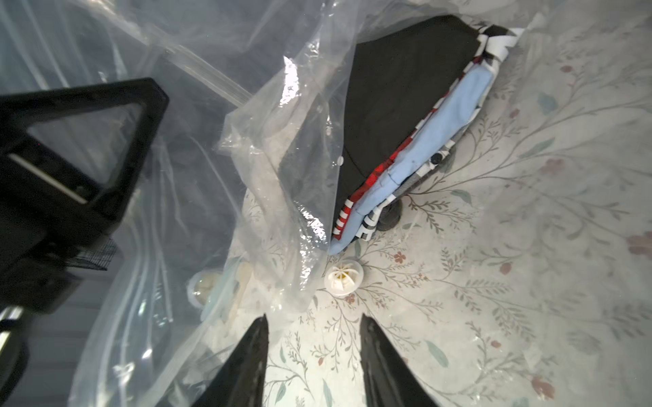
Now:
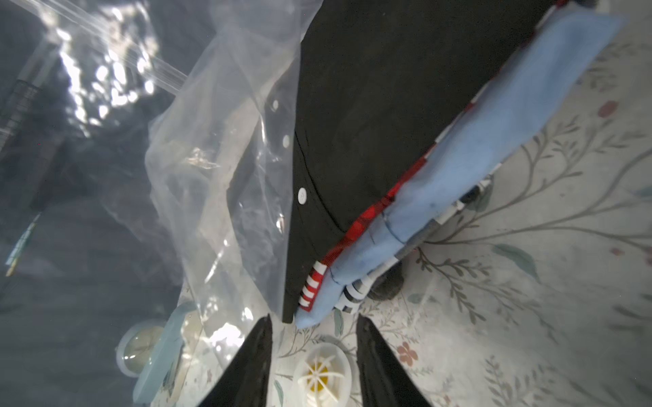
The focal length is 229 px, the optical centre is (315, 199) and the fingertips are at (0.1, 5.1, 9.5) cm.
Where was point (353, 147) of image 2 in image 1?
[371, 132]
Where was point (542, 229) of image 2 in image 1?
[476, 179]
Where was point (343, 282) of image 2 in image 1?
[362, 213]
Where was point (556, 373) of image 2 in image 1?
[473, 248]
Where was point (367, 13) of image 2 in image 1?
[383, 56]
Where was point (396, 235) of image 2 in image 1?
[394, 180]
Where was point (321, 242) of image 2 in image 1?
[351, 185]
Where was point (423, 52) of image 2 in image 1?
[411, 81]
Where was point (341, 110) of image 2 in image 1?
[365, 111]
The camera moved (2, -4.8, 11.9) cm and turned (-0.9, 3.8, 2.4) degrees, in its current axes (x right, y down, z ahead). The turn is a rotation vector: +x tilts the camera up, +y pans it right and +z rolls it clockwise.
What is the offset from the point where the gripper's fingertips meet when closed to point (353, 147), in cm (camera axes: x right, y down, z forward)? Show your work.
Same point in image 1: (371, 132)
Lens distortion: small, but non-square pixels can throw off triangulation
Depth by eye ≈ 15.2 cm
Right of the camera ≈ 2.5 cm
Down from the camera ≈ -3.2 cm
Offset = (right, down, depth) − fingertips = (2.5, -3.2, 15.2) − (0.1, 5.1, 9.5) = (2.4, -8.3, 5.7) cm
Between the fingers? no
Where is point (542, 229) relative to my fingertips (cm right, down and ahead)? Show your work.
Same point in image 1: (476, 179)
Lens distortion: small
Without the rotation = (476, 179) rotated by (0.9, -3.8, -2.4) degrees = (454, 170)
Parallax in x = 454 − 542 = -88 px
Pixels from centre = 454 − 315 = 139 px
Depth = (focal length × move right − pixels from centre × move ahead) / parallax = (229 × 2 − 139 × 11.9) / (-88) = (458 − 1654.1) / (-88) = -1196.1 / (-88) = 13.6 cm
Right of the camera ≈ 13.5 cm
Down from the camera ≈ 1.6 cm
Offset = (right, down, depth) − fingertips = (13.5, 1.6, 13.6) − (0.1, 5.1, 9.5) = (13.4, -3.5, 4.1) cm
Between the fingers? no
